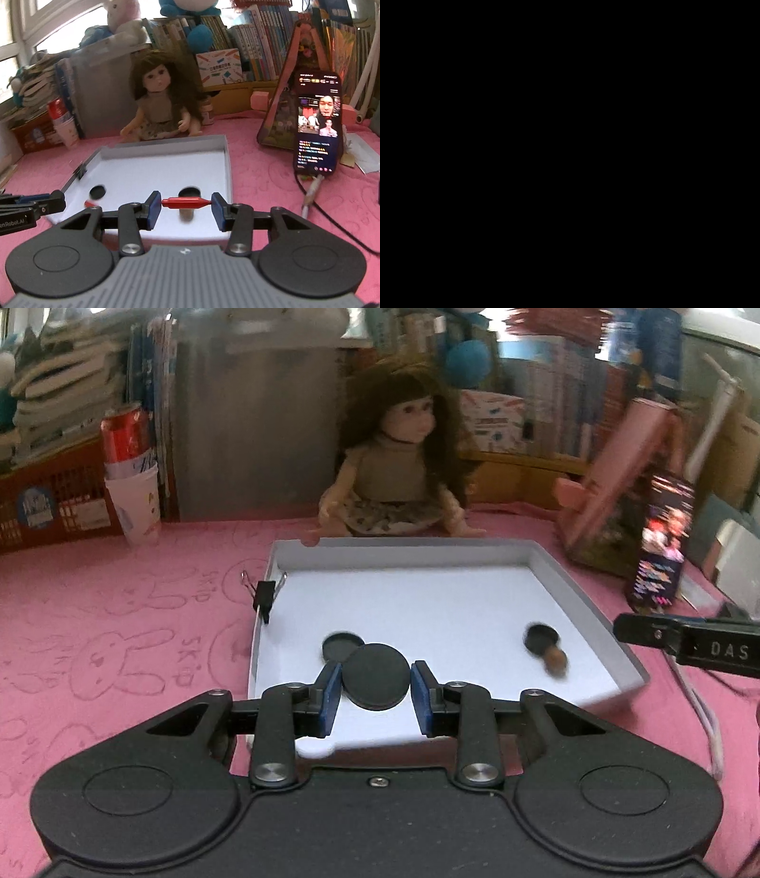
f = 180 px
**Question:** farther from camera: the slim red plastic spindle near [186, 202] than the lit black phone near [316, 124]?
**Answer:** No.

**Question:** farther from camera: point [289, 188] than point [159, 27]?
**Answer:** No.

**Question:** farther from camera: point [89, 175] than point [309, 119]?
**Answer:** Yes.

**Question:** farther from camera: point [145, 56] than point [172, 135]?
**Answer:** No.

